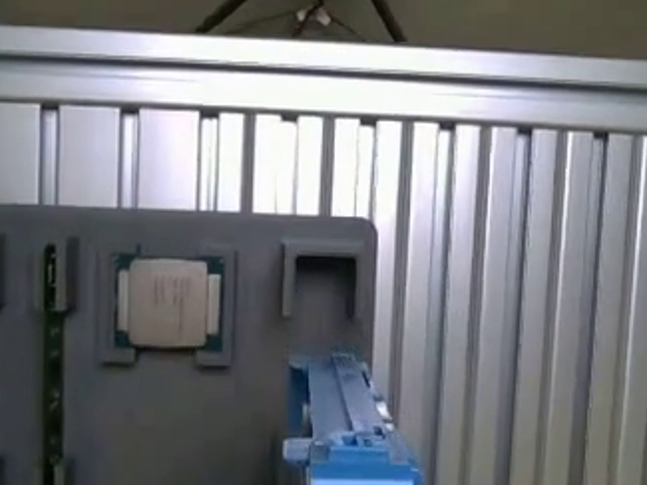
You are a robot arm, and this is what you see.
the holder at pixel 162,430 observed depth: 380 millimeters.
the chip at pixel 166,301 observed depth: 368 millimeters.
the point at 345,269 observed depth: 389 millimeters.
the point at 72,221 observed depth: 380 millimeters.
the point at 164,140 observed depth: 393 millimeters.
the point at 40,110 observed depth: 390 millimeters.
